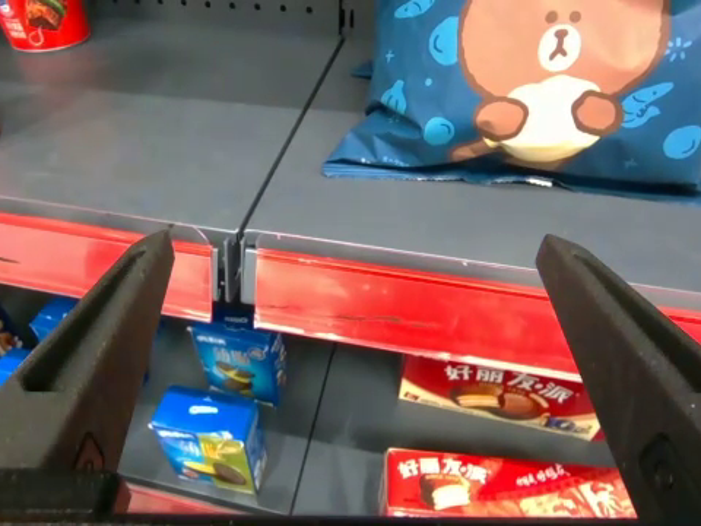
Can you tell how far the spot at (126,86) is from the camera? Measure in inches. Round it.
approximately 14 in
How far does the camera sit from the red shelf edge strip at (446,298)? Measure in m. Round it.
approximately 0.23 m
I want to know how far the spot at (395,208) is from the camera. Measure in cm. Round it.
approximately 26 cm
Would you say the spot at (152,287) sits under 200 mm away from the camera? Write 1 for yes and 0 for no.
1
